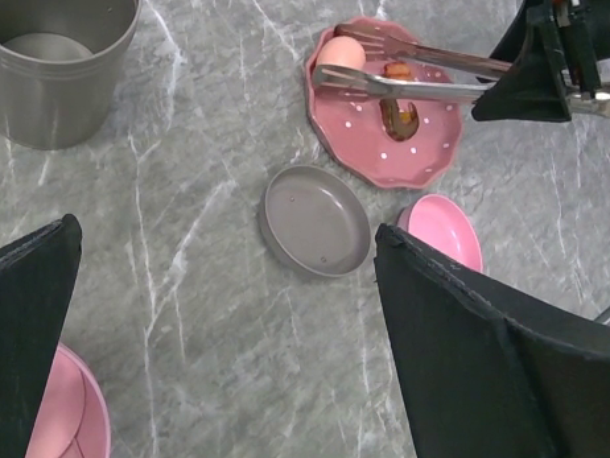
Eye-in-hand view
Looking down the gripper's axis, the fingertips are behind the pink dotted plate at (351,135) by 291 millimetres.
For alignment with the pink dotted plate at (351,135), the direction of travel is right.
